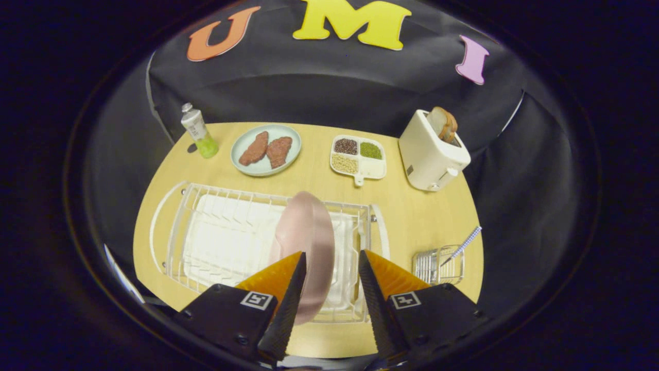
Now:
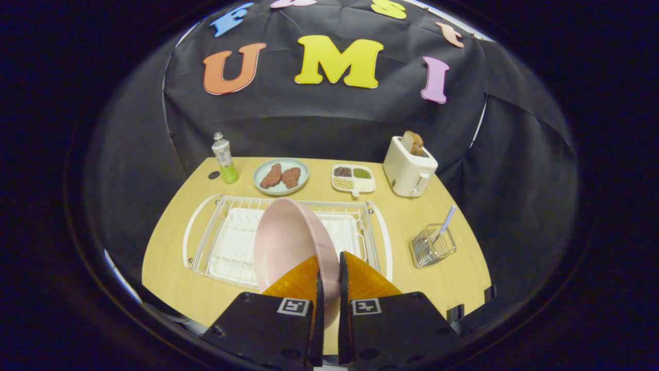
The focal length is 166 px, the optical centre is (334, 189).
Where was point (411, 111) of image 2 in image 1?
[440, 83]
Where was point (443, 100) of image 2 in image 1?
[480, 81]
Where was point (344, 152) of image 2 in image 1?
[351, 118]
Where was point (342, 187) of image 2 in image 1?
[343, 169]
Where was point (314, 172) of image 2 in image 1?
[308, 145]
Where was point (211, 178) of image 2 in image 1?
[190, 151]
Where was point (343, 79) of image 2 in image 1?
[356, 36]
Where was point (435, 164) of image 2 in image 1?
[468, 158]
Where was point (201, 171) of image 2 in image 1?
[181, 144]
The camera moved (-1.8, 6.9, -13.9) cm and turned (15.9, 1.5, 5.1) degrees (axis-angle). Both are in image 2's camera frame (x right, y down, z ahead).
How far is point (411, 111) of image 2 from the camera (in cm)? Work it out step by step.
Same point in image 1: (440, 83)
Lens distortion: too large to triangulate
Estimated depth ≈ 64.5 cm
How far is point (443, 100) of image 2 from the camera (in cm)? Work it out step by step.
Same point in image 1: (480, 81)
Lens distortion: too large to triangulate
Estimated depth ≈ 57.9 cm
